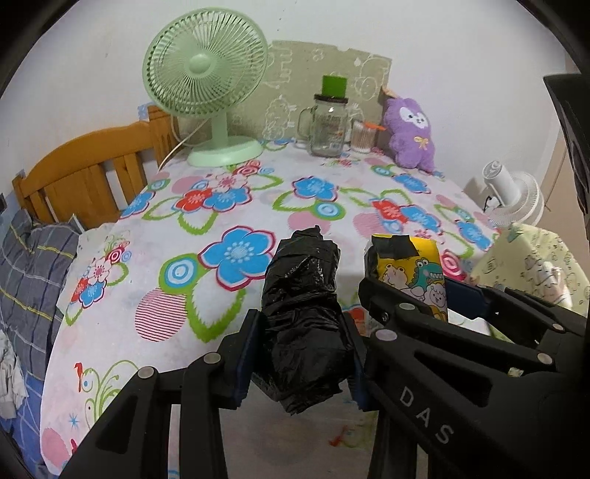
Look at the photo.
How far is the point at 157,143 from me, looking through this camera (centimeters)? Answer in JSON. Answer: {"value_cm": 46.0}
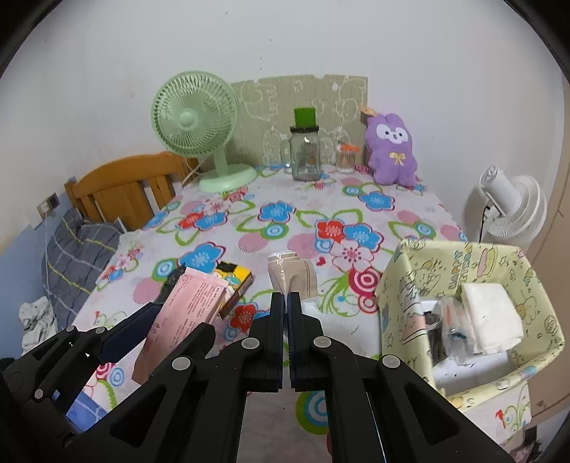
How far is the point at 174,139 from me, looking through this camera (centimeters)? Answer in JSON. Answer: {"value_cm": 42.6}
